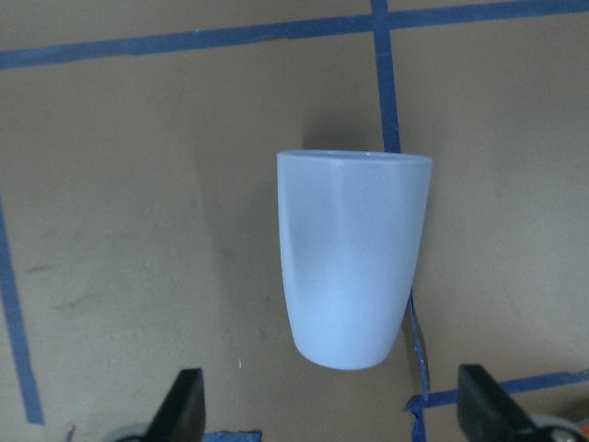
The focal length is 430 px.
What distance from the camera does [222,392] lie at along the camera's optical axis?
26.9 centimetres

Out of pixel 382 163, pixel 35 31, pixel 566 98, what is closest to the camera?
pixel 382 163

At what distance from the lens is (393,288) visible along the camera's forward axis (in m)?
0.206

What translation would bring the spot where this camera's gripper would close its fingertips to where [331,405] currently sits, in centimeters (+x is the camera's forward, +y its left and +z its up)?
(11.5, -1.1, -6.0)

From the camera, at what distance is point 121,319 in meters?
0.259

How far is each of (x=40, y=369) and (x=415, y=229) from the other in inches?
9.26

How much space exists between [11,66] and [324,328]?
0.735 ft

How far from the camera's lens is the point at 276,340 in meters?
0.268

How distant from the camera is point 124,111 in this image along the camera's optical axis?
0.246 m

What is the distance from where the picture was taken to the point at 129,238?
0.834ft

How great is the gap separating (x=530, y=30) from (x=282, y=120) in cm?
15.9

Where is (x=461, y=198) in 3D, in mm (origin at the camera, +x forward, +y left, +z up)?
(266, -103, 15)

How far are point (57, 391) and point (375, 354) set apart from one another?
195 millimetres

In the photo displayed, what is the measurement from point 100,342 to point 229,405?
89 millimetres

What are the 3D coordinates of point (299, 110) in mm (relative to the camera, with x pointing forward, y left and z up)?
(253, -2, 66)

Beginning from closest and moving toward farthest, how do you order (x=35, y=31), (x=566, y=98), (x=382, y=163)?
1. (x=382, y=163)
2. (x=35, y=31)
3. (x=566, y=98)

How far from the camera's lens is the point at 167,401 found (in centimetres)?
12.4

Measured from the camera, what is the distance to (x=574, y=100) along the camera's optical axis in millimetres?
264

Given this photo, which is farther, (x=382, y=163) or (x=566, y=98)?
(x=566, y=98)

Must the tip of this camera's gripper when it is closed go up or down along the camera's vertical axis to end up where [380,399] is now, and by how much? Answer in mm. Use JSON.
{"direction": "down", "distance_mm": 57}

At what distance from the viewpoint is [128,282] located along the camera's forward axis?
25.7 cm

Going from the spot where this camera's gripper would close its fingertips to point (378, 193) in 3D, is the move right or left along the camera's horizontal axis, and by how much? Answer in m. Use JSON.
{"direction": "right", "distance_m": 0.024}

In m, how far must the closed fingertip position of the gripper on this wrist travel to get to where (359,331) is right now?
0.050

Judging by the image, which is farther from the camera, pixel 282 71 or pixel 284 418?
pixel 284 418

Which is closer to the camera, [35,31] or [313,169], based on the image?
[313,169]

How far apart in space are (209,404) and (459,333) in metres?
0.166

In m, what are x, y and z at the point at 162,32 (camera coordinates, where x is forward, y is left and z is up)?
(0.242, 0.076, 0.108)
